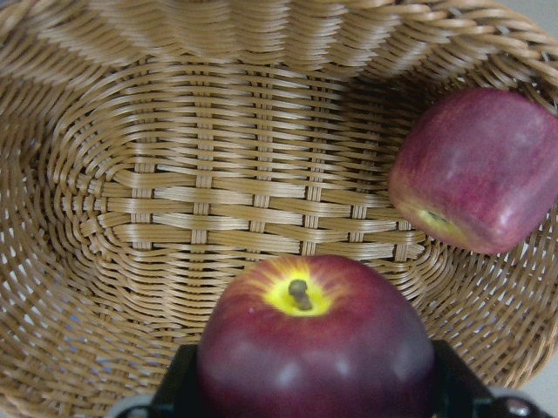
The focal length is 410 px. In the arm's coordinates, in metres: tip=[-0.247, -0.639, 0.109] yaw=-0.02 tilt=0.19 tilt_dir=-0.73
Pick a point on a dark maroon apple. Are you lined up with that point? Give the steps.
Dark maroon apple: pixel (314, 344)
Spot straight below the gripper: (278, 268)
Gap right in the image ≈ -0.005 m (as if seen from straight overhead; perspective puts the point's pixel right of the landing spot)
Gap up in the image ≈ 0.025 m (as if seen from straight overhead; perspective puts the point's pixel below the landing spot)
Image right, in the arm's axes = (cos(yaw), sin(yaw)) = (cos(-0.02), sin(-0.02)) = (1.000, -0.020)
Image up, in the arm's axes = (-sin(yaw), cos(yaw)) = (0.020, 1.000)
Move = gap right · image right + gap up · image up = -0.005 · (1.000, -0.020) + 0.025 · (0.020, 1.000) = (-0.005, 0.025) m
New position = tip + move = (-0.247, -0.639) + (-0.005, 0.025) = (-0.252, -0.614) m
Length of the move = √((-0.005)² + 0.025²) = 0.025 m
Lined up (within 0.02 m)? 0.025 ≥ 0.02, so no
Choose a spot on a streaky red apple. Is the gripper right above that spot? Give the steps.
Streaky red apple: pixel (479, 170)
Spot straight below the gripper: (278, 268)
Gap right in the image ≈ 0.084 m
Gap up in the image ≈ 0.067 m
Image right, in the arm's axes = (cos(yaw), sin(yaw)) = (cos(-0.02), sin(-0.02)) = (1.000, -0.020)
Image up, in the arm's axes = (-sin(yaw), cos(yaw)) = (0.020, 1.000)
Move = gap right · image right + gap up · image up = 0.084 · (1.000, -0.020) + 0.067 · (0.020, 1.000) = (0.085, 0.065) m
New position = tip + move = (-0.247, -0.639) + (0.085, 0.065) = (-0.162, -0.574) m
Length of the move = √(0.085² + 0.065²) = 0.107 m
Lined up (within 0.02 m)? 0.107 ≥ 0.02, so no
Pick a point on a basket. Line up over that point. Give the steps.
Basket: pixel (175, 200)
Spot straight below the gripper: (278, 268)
Gap right in the image ≈ -0.059 m
Gap up in the image ≈ 0.047 m
Image right, in the arm's axes = (cos(yaw), sin(yaw)) = (cos(-0.02), sin(-0.02)) = (1.000, -0.020)
Image up, in the arm's axes = (-sin(yaw), cos(yaw)) = (0.020, 1.000)
Move = gap right · image right + gap up · image up = -0.059 · (1.000, -0.020) + 0.047 · (0.020, 1.000) = (-0.058, 0.048) m
New position = tip + move = (-0.247, -0.639) + (-0.058, 0.048) = (-0.305, -0.591) m
Length of the move = √((-0.058)² + 0.048²) = 0.075 m
Lined up to begin with (within 0.02 m)? 0.075 ≥ 0.02, so no
